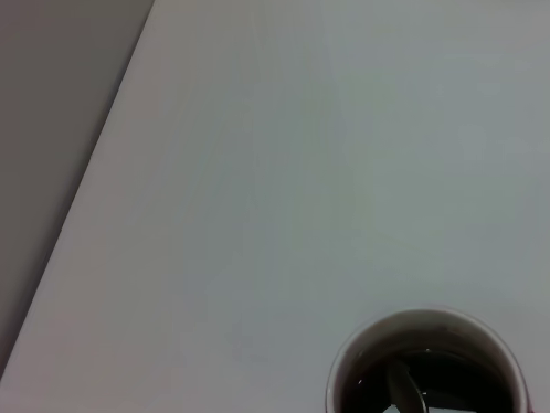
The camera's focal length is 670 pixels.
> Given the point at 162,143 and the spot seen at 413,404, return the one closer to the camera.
the spot seen at 413,404
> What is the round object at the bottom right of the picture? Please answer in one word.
Cup
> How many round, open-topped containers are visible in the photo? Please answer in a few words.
Only one
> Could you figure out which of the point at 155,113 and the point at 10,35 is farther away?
the point at 155,113
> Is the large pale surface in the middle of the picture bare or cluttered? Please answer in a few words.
It is bare
